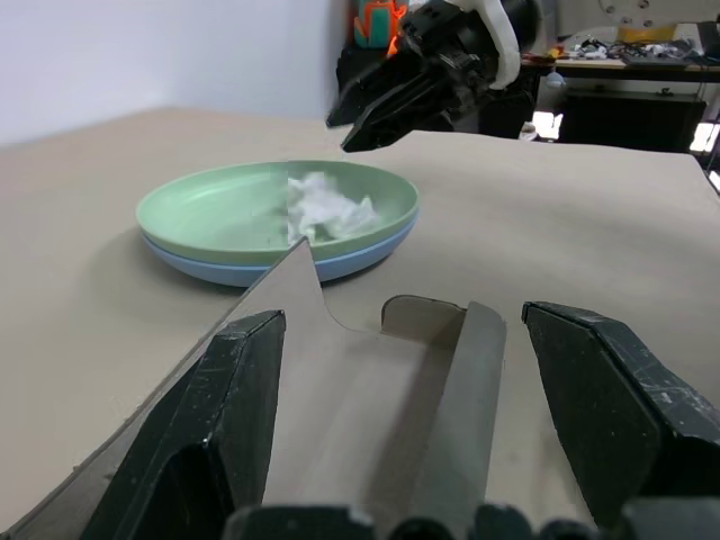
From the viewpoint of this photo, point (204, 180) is 36 centimeters away.
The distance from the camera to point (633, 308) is 26 centimeters.
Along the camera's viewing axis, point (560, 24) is 27 centimeters out.
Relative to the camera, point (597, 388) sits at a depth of 7 centimeters.
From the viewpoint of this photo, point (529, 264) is 30 centimeters away.
